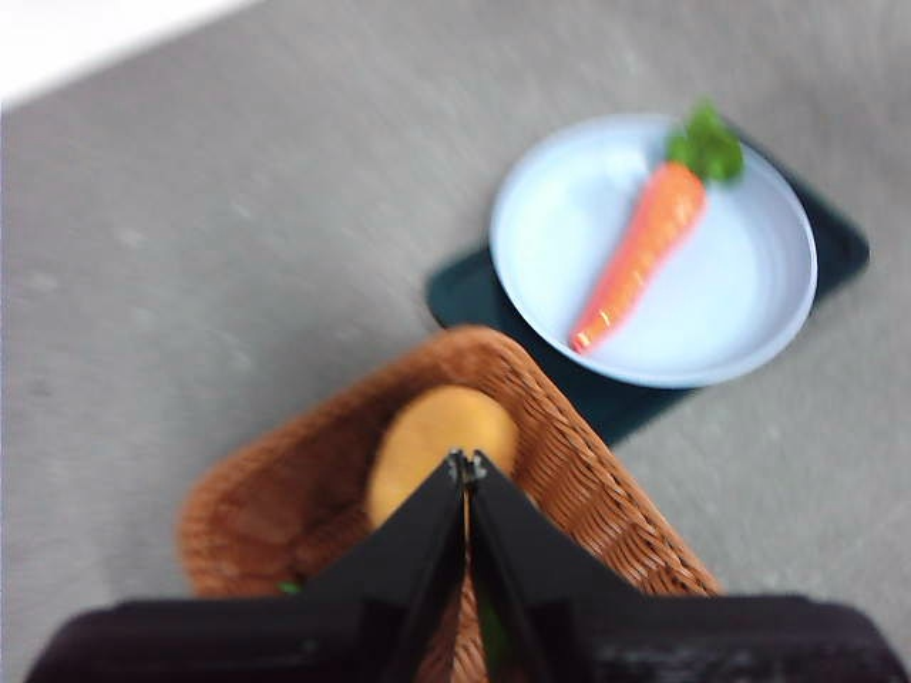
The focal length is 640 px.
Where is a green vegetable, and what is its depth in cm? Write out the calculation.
Location: (703, 145)
Opposite edges: (684, 126), (739, 175)
Span in the image = sqrt((739 - 684)**2 + (175 - 126)**2) = 74 px
Physical span ~ 5.2 cm
Depth = focal length * physical span / span in the image = 640 * 5.2 / 74 = 45.0 cm
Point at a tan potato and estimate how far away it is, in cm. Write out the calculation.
Location: (447, 419)
Opposite edges: (371, 471), (509, 415)
Span in the image = sqrt((509 - 371)**2 + (471 - 415)**2) = 149 px
Physical span ~ 7.6 cm
Depth = focal length * physical span / span in the image = 640 * 7.6 / 149 = 32.6 cm
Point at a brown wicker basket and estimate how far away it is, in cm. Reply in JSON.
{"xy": [274, 512], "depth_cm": 34.8}
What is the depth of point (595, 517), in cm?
32.3
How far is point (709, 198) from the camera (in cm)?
46.2
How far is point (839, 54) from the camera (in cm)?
54.1
